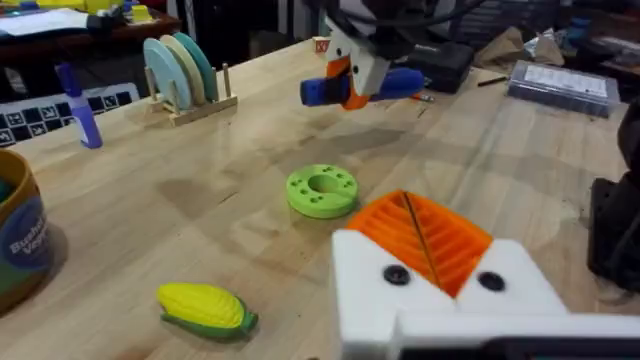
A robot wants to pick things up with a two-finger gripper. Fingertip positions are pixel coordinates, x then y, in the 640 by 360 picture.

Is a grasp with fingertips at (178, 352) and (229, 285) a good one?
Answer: Yes

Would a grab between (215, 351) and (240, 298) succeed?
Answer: Yes

